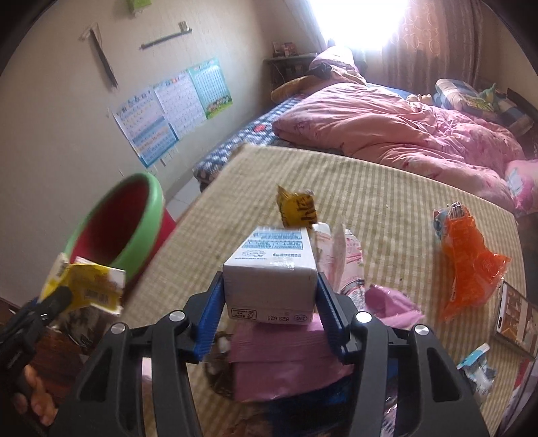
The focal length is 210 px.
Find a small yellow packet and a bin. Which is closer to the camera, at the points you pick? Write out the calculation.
Small yellow packet: pixel (298, 208), depth ≈ 21.4 cm
Bin: pixel (114, 229), depth ≈ 36.4 cm
Comparison: 21.4 < 36.4
Answer: small yellow packet
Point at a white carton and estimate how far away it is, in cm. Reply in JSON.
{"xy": [272, 269], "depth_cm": 10.9}
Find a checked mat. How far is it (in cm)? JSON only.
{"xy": [370, 188], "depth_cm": 25.9}
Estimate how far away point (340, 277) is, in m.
0.15
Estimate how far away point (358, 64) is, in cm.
172.2
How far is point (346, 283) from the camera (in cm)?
15.0
